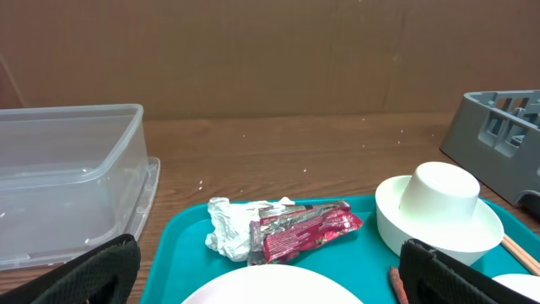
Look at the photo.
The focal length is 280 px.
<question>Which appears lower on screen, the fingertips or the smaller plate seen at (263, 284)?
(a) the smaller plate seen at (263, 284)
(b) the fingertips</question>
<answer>a</answer>
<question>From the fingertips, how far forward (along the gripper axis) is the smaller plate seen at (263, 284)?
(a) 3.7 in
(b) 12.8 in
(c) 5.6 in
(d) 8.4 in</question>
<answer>a</answer>
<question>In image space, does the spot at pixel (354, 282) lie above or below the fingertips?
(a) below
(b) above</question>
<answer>a</answer>
